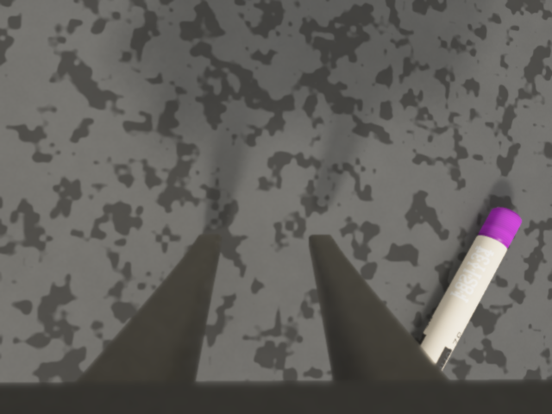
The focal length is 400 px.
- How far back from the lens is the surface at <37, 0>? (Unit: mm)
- around 114 mm
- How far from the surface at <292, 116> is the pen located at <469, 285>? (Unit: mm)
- around 77 mm
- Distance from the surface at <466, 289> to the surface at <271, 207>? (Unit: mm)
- around 66 mm
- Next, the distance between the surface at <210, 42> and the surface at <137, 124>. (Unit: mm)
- around 34 mm
